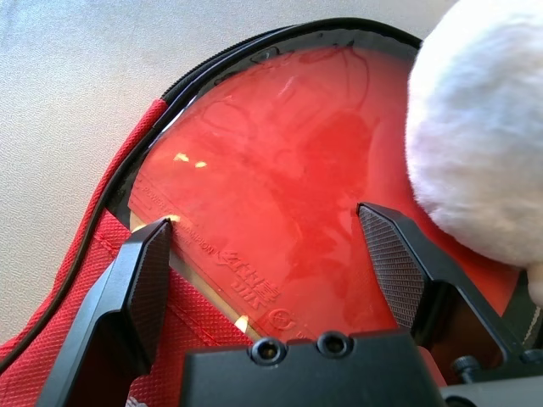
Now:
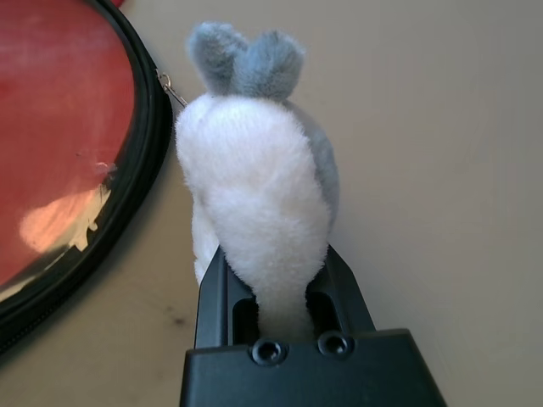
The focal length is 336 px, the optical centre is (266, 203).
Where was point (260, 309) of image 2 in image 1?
out of view
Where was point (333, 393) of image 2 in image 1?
on the gripper
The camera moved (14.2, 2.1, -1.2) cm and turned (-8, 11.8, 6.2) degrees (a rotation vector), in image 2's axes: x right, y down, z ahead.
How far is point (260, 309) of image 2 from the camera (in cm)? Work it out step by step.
Same point in image 1: out of view, so can't triangulate
Estimated depth ~ 8.9 cm
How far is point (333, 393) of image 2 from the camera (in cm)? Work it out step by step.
Same point in image 1: it moves with the camera, so can't triangulate
Estimated depth ~ 5.6 cm
